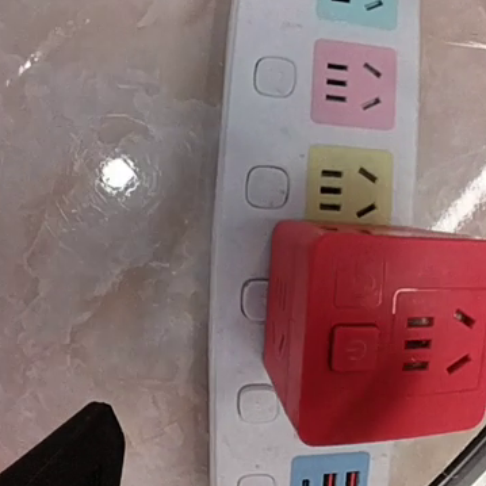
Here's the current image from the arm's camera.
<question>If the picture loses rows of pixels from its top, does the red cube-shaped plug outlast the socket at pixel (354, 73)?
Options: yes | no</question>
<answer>yes</answer>
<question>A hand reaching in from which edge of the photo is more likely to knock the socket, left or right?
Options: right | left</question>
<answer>right</answer>
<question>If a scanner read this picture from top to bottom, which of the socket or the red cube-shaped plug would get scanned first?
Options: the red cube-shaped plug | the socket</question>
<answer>the socket</answer>
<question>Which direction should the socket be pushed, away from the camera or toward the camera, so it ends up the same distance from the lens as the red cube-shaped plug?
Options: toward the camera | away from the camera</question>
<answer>toward the camera</answer>
